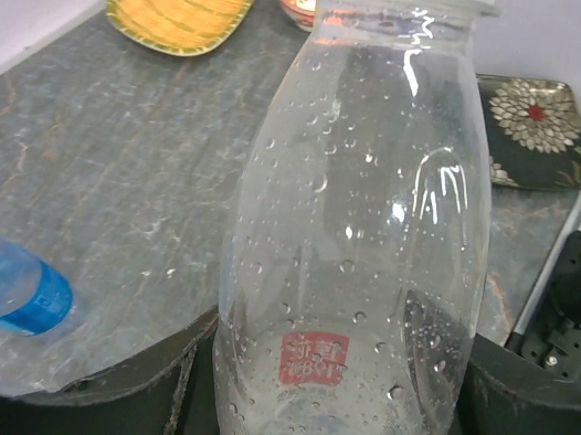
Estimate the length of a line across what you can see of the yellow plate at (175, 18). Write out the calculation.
Real size: about 17.5 cm
Edges: (108, 19), (242, 19)
Size in pixels = 242 - 108 = 134 px
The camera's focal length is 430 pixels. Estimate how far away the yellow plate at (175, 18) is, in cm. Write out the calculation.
Depth = focal length * real size / size in pixels = 430 * 17.5 / 134 = 56.2 cm
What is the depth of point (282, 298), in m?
0.077
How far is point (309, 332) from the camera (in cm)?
7.6
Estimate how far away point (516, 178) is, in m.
0.577
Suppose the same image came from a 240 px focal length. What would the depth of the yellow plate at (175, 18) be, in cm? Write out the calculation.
Depth = focal length * real size / size in pixels = 240 * 17.5 / 134 = 31.3 cm
